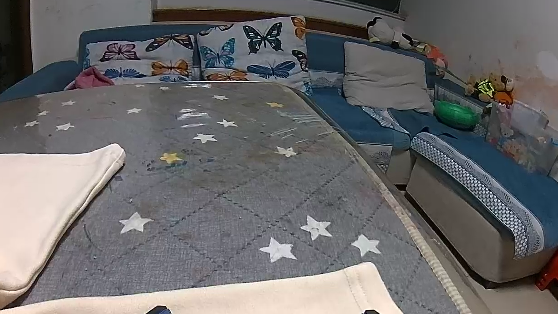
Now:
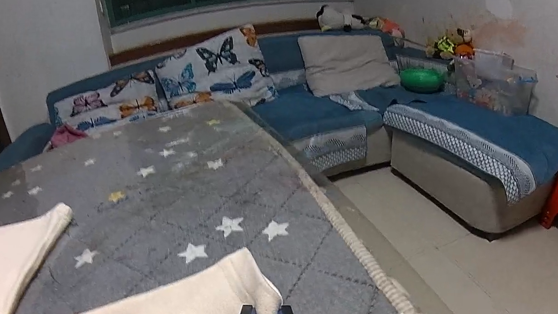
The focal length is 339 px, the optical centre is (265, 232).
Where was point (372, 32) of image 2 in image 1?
[418, 56]
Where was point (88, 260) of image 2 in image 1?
[139, 227]
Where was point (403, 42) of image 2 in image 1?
[444, 73]
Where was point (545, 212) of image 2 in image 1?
[542, 274]
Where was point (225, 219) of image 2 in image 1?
[310, 218]
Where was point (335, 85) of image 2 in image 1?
[370, 98]
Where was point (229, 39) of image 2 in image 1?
[278, 25]
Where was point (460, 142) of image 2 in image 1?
[482, 186]
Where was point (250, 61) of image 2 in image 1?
[293, 52]
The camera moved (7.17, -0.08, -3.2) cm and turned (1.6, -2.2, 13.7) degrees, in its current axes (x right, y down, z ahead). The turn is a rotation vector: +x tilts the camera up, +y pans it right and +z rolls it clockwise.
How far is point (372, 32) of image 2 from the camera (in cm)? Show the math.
Same point in image 1: (418, 56)
Lens distortion: too large to triangulate
Depth ≈ 195.9 cm
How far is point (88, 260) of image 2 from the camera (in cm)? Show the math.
Same point in image 1: (139, 227)
Lens distortion: too large to triangulate
Depth ≈ 25.1 cm
